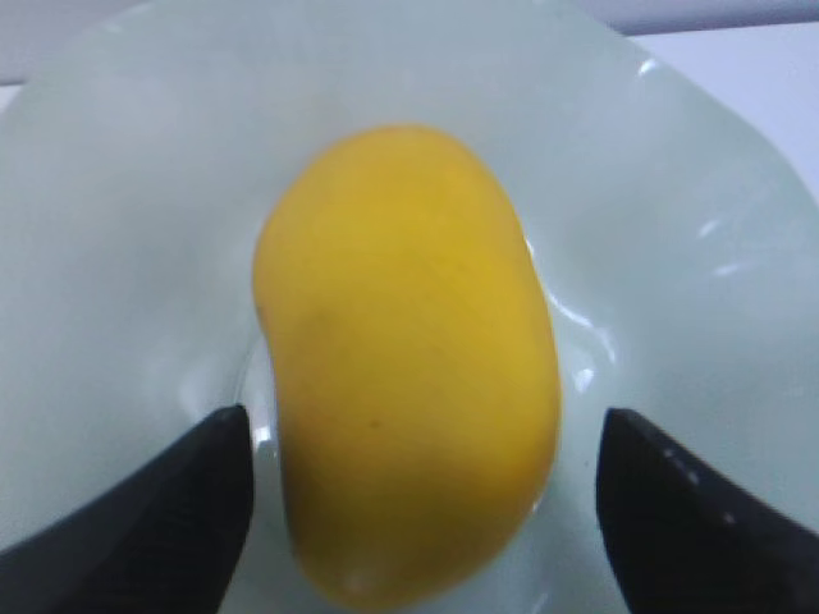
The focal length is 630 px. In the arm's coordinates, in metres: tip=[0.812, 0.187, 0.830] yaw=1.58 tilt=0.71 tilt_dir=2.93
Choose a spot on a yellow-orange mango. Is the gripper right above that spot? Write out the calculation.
Yellow-orange mango: at (411, 357)
Going straight down, the gripper lands at: (424, 470)
Offset right in the image ~ -0.005 m
Offset up in the image ~ 0.018 m
Image right, in the arm's axes = (cos(yaw), sin(yaw)) = (cos(1.58), sin(1.58)) = (-0.009, 1.000)
Image up, in the arm's axes = (-sin(yaw), cos(yaw)) = (-1.000, -0.009)
Move = offset right * image right + offset up * image up = -0.005 * (-0.009, 1.000) + 0.018 * (-1.000, -0.009) = (-0.018, -0.005) m
New position = tip + move = (0.812, 0.187) + (-0.018, -0.005) = (0.794, 0.182) m
Length of the move = sqrt((-0.018)**2 + (-0.005)**2) = 0.019 m
Lined up (within 0.02 m)? 0.019 < 0.02, so yes
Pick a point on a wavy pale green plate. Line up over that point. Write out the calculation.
Wavy pale green plate: at (666, 192)
Going straight down, the gripper lands at: (424, 470)
Offset right in the image ~ 0.071 m
Offset up in the image ~ 0.074 m
Image right, in the arm's axes = (cos(yaw), sin(yaw)) = (cos(1.58), sin(1.58)) = (-0.009, 1.000)
Image up, in the arm's axes = (-sin(yaw), cos(yaw)) = (-1.000, -0.009)
Move = offset right * image right + offset up * image up = 0.071 * (-0.009, 1.000) + 0.074 * (-1.000, -0.009) = (-0.075, 0.070) m
New position = tip + move = (0.812, 0.187) + (-0.075, 0.070) = (0.737, 0.257) m
Length of the move = sqrt((-0.075)**2 + 0.070**2) = 0.103 m
Already lined up (within 0.02 m)? 0.103 >= 0.02, so no
